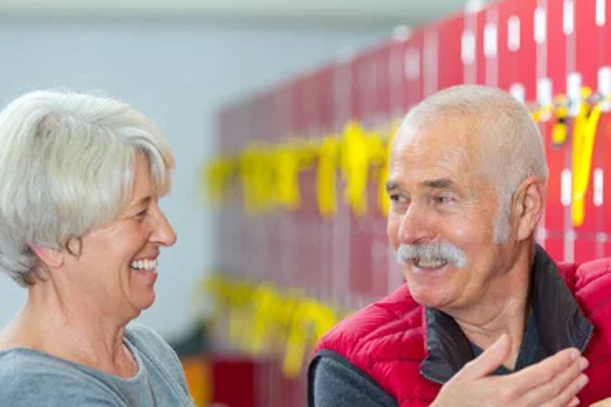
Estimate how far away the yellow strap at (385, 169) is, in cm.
499.6
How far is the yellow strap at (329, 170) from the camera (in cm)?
591.4
